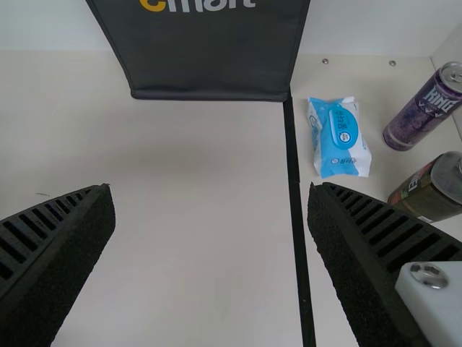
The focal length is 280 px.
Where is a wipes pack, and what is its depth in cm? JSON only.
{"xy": [338, 138], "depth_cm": 44.3}
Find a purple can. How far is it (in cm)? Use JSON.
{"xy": [422, 108], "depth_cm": 41.0}
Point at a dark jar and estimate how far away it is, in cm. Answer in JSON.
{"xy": [431, 190], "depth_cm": 34.7}
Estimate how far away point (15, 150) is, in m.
0.491
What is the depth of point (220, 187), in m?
0.467
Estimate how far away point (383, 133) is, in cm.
50.9
